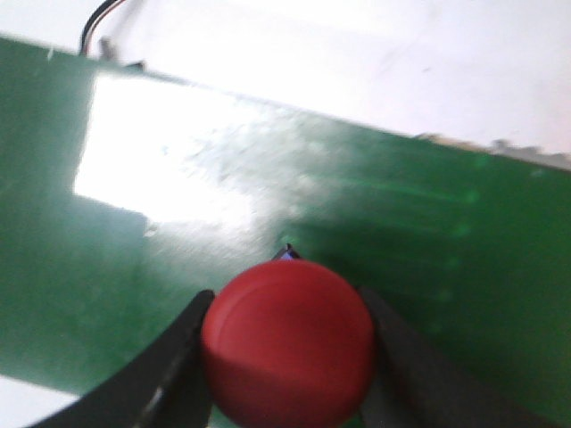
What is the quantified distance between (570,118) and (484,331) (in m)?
0.154

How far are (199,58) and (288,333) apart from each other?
229mm

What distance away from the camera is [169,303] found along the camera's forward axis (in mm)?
204

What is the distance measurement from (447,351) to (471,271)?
3.8 centimetres

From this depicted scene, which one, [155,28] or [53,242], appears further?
[155,28]

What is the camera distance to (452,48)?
0.907 feet

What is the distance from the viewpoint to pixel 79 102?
0.209m

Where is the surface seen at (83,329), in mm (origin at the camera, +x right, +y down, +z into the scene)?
(-92, 58, 204)

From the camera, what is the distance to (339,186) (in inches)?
8.01

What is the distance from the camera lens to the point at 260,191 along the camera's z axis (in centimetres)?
20.5

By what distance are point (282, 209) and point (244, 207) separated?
0.69 inches

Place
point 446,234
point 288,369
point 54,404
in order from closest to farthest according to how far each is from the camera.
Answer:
point 288,369 < point 446,234 < point 54,404

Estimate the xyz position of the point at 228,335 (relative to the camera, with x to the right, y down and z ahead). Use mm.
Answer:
(-11, 27, 89)

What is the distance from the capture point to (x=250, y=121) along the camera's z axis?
8.10 inches

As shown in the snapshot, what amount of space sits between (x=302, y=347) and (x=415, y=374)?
0.88 inches

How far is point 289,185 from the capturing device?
204 millimetres

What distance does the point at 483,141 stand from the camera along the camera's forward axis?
0.269 metres

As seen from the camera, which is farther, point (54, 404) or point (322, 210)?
point (54, 404)

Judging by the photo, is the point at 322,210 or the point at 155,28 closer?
the point at 322,210

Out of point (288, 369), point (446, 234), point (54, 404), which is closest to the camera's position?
point (288, 369)

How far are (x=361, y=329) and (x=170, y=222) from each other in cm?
13.5

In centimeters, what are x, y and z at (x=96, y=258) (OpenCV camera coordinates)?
(-8.6, 2.5, 20.6)

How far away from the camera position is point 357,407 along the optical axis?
8.8 centimetres
